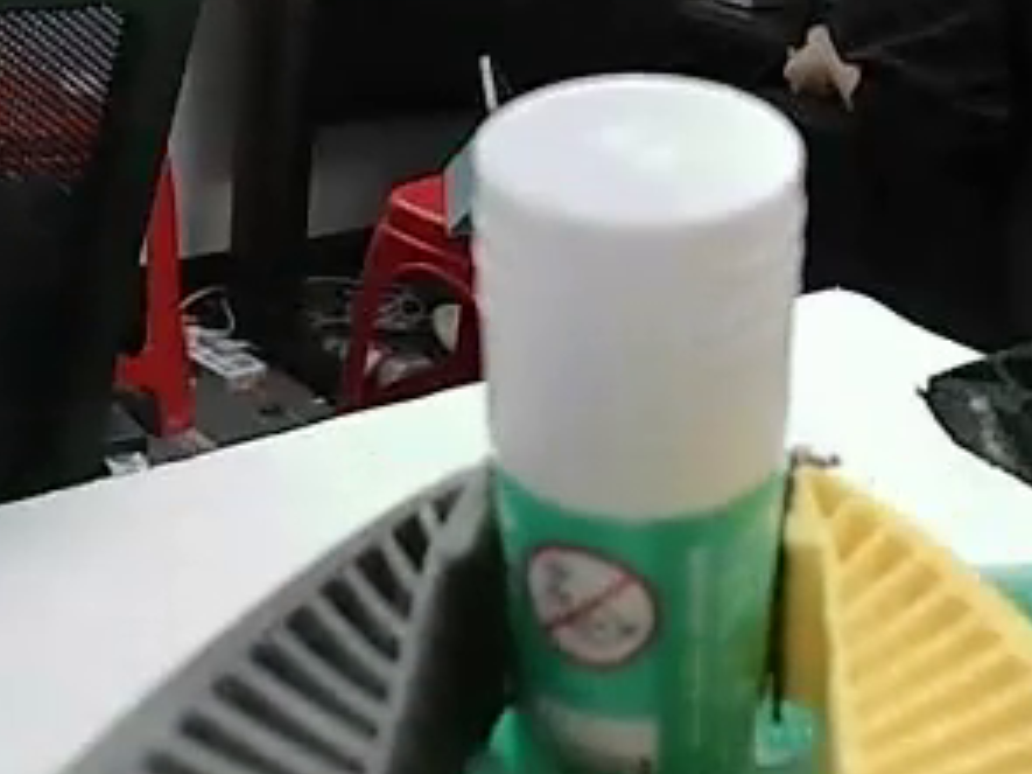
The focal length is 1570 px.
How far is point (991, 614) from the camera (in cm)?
10.7
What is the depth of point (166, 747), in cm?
9.3
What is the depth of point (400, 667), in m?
0.102
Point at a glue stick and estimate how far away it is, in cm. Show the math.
Pixel: (638, 197)
Endpoints: (491, 430), (785, 430)
Span in the image = 785 - 491 = 294 px
Actual span: about 2.0 cm
Distance = focal length * actual span / span in the image = 1570 * 2.0 / 294 = 10.7 cm
